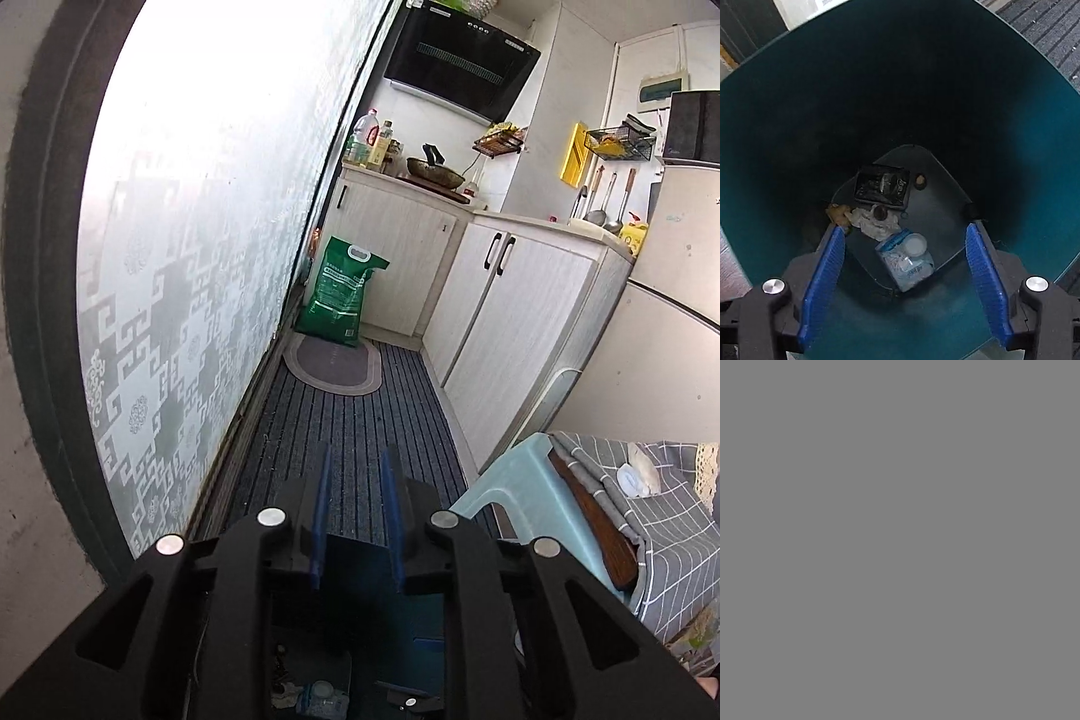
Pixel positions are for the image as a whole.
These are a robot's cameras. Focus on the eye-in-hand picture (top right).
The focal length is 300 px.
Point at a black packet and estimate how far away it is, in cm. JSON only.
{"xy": [881, 184], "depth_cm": 40.1}
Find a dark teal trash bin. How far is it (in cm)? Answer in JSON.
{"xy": [808, 113], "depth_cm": 26.0}
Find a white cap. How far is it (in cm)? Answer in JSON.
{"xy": [915, 244], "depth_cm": 37.9}
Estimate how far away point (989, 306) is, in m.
0.08
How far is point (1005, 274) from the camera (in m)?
0.08
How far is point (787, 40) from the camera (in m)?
0.18
